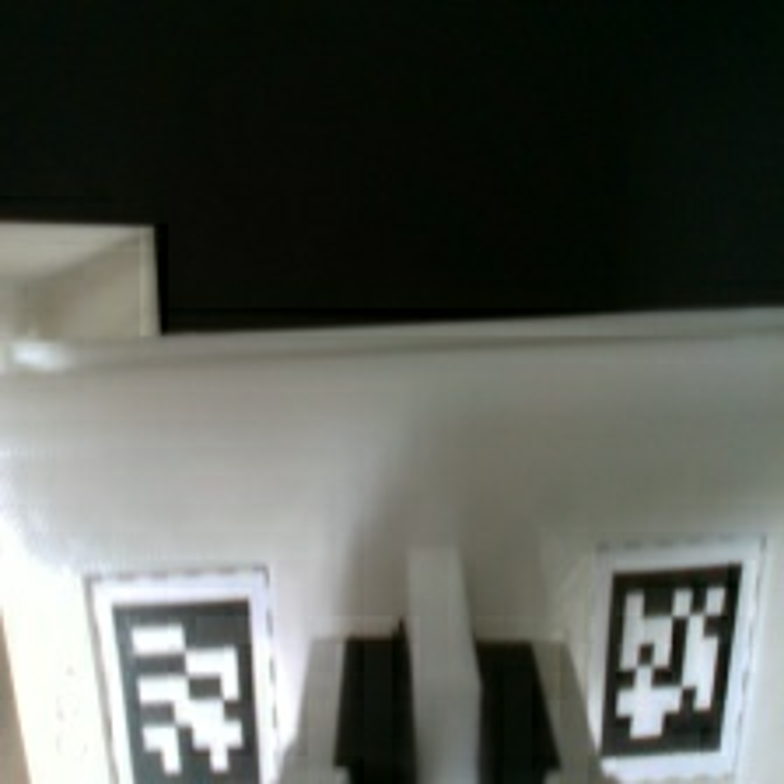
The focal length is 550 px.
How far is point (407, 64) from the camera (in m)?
0.125
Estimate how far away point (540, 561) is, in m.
0.083
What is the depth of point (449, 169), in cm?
12.9
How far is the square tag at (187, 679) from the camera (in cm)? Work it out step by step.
True size ≈ 2.5 cm
Edge pixels: (107, 684), (272, 675)
Size in pixels = √((272 - 107)² + (684 - 675)²) = 165 px
Distance = focal length · true size / size in pixels = 550 · 2.5 / 165 = 8.3 cm
